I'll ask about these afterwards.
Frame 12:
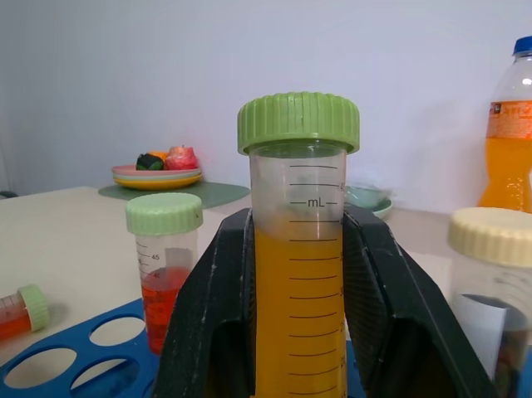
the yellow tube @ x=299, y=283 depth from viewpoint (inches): 3.3
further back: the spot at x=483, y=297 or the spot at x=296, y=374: spot at x=483, y=297
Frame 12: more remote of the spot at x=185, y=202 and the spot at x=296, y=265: spot at x=185, y=202
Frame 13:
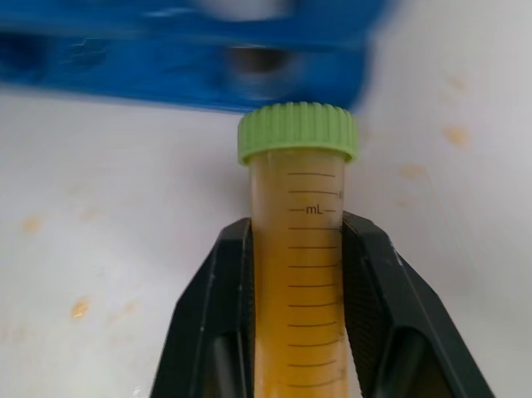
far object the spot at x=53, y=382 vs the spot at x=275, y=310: spot at x=53, y=382
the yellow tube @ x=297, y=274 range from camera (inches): 3.3
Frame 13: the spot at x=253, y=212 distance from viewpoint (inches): 3.6
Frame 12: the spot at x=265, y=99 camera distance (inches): 3.1
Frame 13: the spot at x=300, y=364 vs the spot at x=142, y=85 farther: spot at x=142, y=85
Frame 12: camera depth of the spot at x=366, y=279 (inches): 2.6
